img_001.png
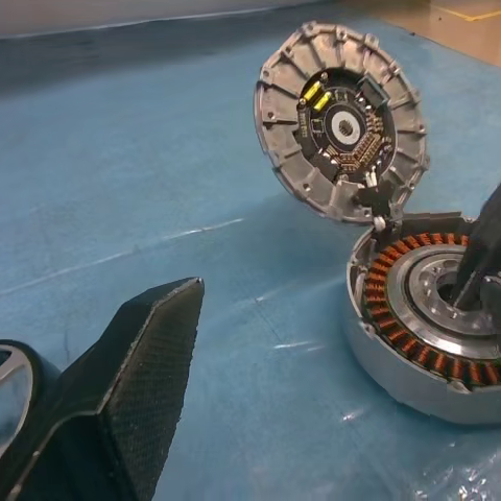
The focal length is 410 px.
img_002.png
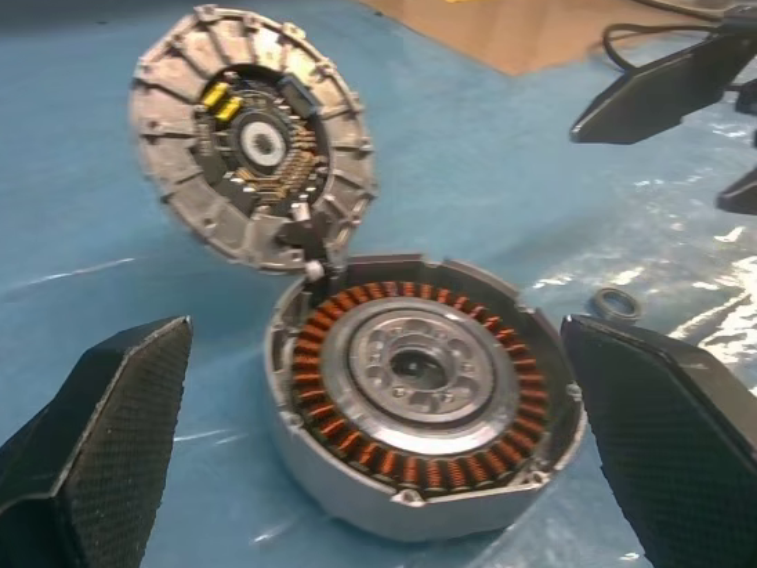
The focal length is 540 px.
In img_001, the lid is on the right.
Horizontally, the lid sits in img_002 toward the left.
